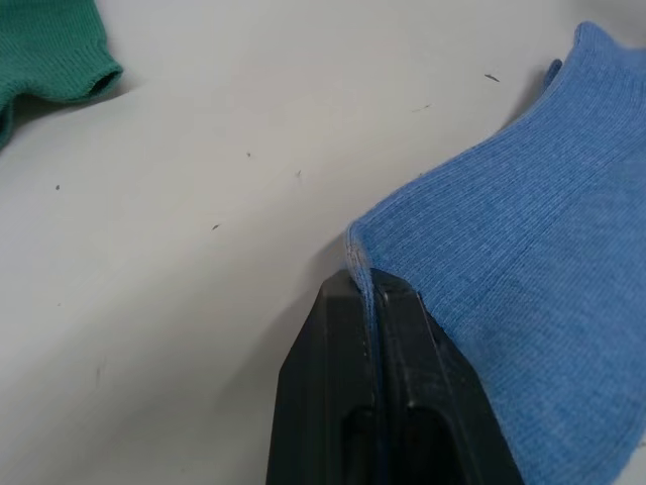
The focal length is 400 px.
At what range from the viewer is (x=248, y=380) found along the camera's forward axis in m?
0.105

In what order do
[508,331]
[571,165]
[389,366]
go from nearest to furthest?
[389,366]
[508,331]
[571,165]

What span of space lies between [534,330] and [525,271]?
0.018 meters

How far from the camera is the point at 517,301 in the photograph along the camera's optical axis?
0.096m

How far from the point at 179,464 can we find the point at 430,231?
8.4 cm

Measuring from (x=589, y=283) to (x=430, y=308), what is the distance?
44 millimetres

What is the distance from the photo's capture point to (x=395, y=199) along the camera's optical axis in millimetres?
106

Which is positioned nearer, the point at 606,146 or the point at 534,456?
the point at 534,456

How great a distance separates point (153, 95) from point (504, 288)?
142mm

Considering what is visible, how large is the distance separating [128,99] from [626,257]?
0.572 ft

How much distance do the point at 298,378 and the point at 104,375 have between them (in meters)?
0.066

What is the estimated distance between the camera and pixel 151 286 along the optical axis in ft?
0.374

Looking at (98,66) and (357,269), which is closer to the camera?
(357,269)

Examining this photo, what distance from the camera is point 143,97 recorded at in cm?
15.2

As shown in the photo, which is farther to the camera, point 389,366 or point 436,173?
point 436,173

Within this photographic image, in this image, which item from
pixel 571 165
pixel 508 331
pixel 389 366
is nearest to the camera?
pixel 389 366

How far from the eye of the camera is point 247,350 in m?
0.109

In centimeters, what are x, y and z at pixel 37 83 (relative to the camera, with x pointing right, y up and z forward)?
(-9.6, 5.4, 13.2)

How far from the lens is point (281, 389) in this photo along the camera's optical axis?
0.065m

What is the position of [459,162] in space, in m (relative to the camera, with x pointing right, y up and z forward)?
(0.040, 0.023, 0.116)

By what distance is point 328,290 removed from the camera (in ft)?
0.255

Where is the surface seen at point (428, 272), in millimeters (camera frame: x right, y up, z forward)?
(26, -7, 99)

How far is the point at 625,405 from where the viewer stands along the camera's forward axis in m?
0.083
